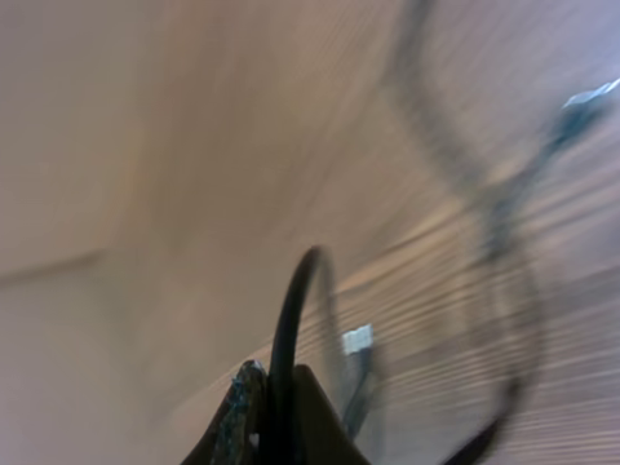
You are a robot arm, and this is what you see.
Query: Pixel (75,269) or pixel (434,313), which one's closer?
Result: Pixel (434,313)
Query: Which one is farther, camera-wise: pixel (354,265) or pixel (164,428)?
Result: Pixel (164,428)
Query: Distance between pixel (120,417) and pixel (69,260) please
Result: 0.35 m
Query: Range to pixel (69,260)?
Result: 0.87 m
